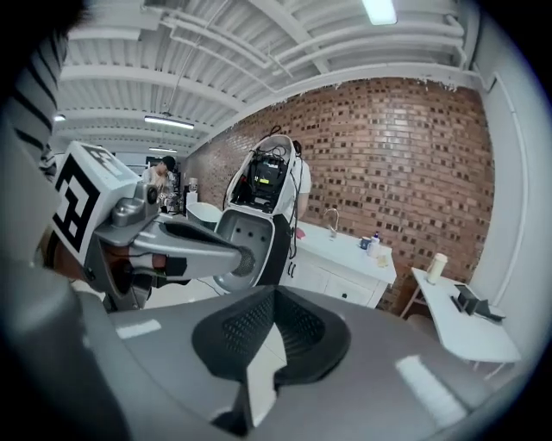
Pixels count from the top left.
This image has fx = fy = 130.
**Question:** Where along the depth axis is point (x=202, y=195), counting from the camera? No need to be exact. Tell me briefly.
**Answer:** It's 3.67 meters away.

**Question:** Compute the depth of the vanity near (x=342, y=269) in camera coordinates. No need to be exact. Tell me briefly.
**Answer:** Roughly 0.74 meters.

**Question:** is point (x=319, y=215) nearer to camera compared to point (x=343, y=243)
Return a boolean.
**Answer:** false

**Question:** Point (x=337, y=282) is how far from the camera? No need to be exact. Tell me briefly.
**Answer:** It's 0.76 meters away.

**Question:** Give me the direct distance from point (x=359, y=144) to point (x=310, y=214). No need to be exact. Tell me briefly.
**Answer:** My estimate is 0.86 meters.

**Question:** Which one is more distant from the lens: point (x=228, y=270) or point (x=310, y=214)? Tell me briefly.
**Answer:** Probably point (x=310, y=214).

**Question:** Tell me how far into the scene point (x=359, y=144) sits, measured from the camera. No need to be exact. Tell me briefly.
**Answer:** That's 1.00 meters.

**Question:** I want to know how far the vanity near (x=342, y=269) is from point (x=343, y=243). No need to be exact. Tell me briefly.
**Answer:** Looks like 0.35 meters.

